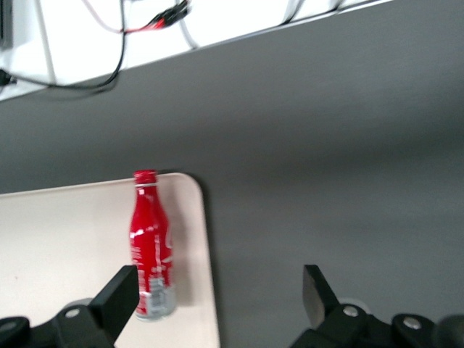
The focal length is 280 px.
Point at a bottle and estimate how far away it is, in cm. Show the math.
Location: (150, 237)
Edge pixels: (145, 169), (156, 319)
Apparent span = sqrt((156 - 145)**2 + (319 - 169)**2) = 150 px
Actual span ~ 18.6 cm
Distance = focal length * actual span / apparent span = 280 * 18.6 / 150 = 34.7 cm
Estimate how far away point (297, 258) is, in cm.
37.2
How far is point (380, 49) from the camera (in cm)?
33.5
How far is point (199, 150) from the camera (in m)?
0.392
